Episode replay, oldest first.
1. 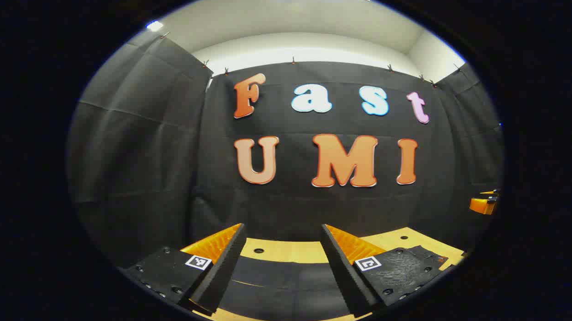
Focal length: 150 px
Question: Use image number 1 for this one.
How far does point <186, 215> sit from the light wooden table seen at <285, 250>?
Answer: It comes to 26.5 in.

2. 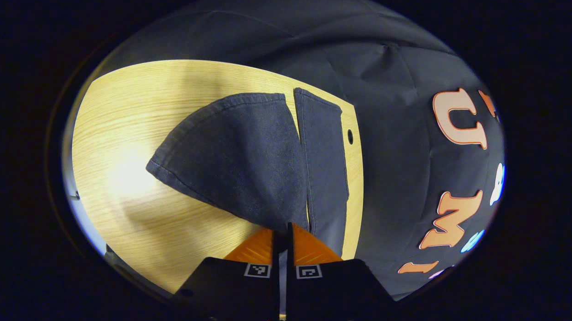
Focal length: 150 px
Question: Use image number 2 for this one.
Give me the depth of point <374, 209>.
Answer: I'd say 25.3 in.

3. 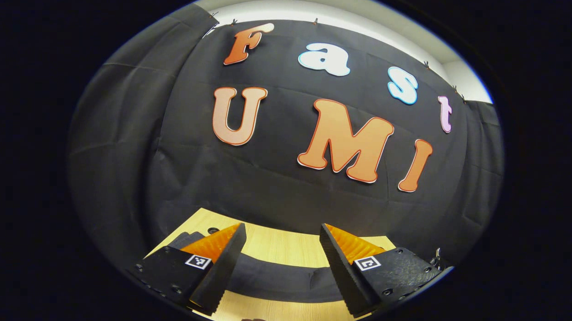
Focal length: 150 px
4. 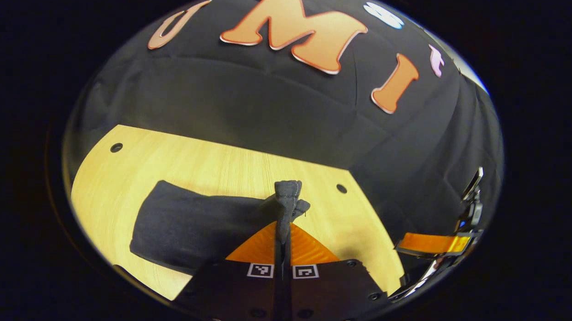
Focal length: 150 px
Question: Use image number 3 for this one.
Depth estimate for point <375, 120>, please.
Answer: Its depth is about 19.8 in.

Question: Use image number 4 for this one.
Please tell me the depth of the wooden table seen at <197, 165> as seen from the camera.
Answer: 11.7 in, roughly.

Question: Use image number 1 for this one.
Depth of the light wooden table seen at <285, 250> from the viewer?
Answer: It's roughly 27.0 in from the lens.

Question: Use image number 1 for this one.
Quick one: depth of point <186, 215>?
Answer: Depth: 29.2 in.

